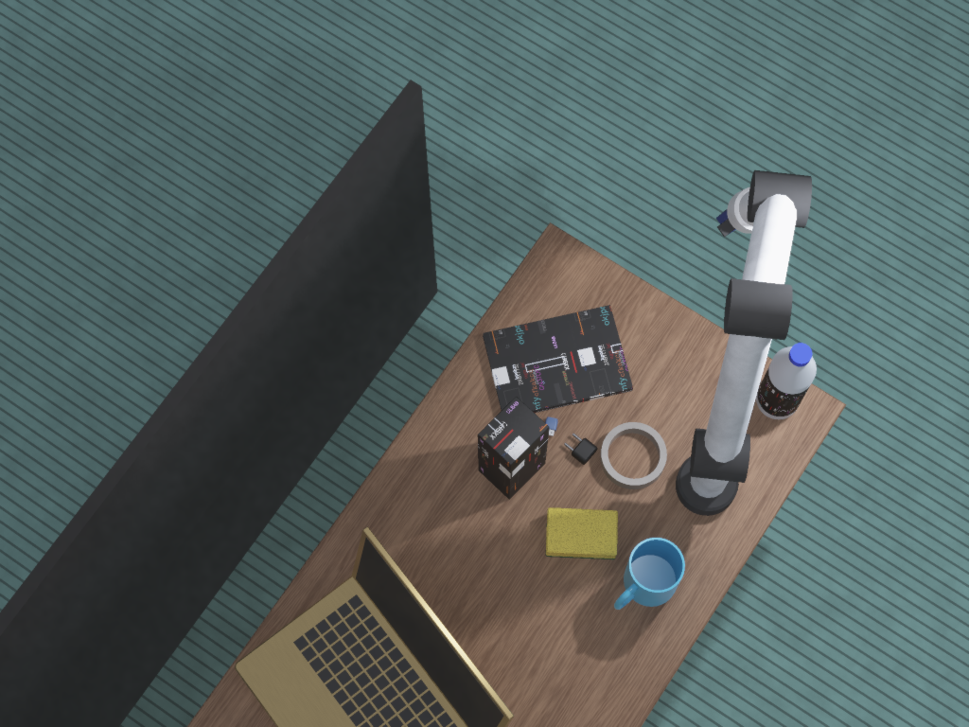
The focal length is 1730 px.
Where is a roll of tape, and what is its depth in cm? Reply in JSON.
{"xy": [645, 433], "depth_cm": 253.8}
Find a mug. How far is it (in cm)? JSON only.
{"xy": [652, 573], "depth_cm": 248.4}
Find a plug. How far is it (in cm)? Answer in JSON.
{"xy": [582, 450], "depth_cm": 253.1}
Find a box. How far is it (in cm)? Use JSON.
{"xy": [512, 448], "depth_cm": 235.4}
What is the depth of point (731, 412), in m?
2.246
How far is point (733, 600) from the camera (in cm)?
314.4
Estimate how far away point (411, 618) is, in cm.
234.3
